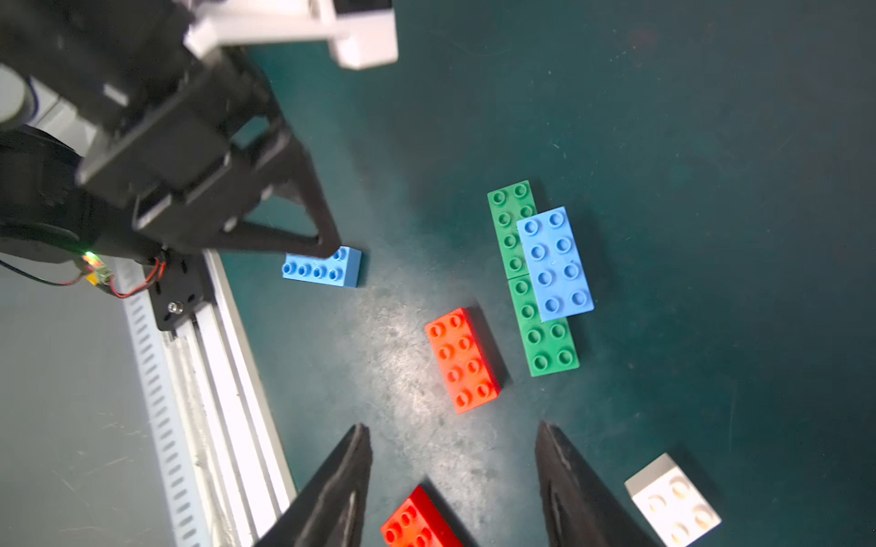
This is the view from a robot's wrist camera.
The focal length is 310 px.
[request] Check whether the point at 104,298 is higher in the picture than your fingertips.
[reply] yes
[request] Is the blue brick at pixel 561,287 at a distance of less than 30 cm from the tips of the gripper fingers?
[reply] yes
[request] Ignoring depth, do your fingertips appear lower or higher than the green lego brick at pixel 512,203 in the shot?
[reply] lower
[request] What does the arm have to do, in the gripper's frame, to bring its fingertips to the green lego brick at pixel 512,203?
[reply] 5.0 cm to the right; 2.6 cm up; 17.0 cm forward
